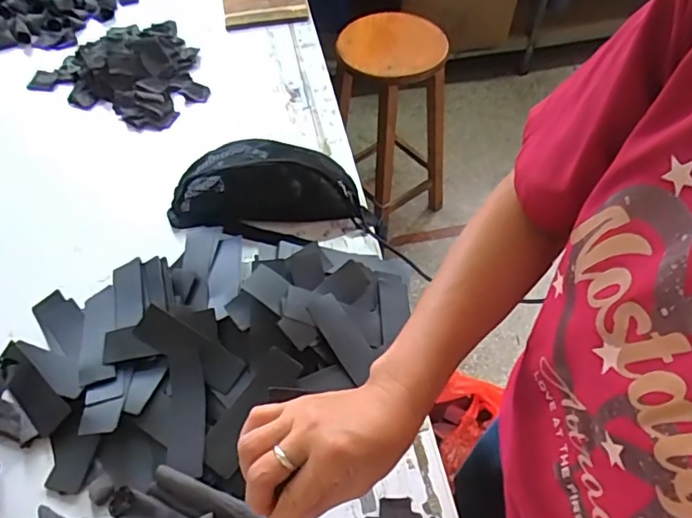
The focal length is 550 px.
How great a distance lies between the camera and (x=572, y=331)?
34.0cm

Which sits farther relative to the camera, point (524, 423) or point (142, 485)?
point (142, 485)

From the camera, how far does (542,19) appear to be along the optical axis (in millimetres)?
2128

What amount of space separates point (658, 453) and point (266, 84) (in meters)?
0.970

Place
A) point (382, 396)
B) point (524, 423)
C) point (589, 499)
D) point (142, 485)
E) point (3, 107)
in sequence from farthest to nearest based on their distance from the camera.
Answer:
point (3, 107) → point (142, 485) → point (524, 423) → point (382, 396) → point (589, 499)

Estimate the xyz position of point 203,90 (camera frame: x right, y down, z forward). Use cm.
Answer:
(-27.9, -32.9, 106.6)

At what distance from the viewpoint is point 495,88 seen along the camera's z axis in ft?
7.410

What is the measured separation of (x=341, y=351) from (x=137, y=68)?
72.6 cm

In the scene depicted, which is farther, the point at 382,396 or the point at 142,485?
the point at 142,485

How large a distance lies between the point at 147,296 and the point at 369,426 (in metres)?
0.469

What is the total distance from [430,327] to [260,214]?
491mm

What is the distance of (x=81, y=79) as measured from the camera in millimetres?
1040

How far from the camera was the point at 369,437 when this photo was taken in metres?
0.364

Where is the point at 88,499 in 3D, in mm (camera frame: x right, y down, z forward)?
(-295, 275, 624)

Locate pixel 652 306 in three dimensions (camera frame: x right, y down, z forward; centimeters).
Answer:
(15.4, 2.4, 27.5)

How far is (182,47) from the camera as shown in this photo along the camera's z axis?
115.0cm

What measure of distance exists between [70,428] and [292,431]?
0.429 meters

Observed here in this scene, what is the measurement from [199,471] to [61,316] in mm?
314

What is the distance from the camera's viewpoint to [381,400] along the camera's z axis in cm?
39.4

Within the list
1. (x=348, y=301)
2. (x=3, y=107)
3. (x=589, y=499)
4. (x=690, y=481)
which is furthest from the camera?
(x=3, y=107)

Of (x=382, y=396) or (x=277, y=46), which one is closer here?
(x=382, y=396)

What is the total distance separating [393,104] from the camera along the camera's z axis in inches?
58.67

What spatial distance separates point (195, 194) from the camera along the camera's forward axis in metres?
0.844
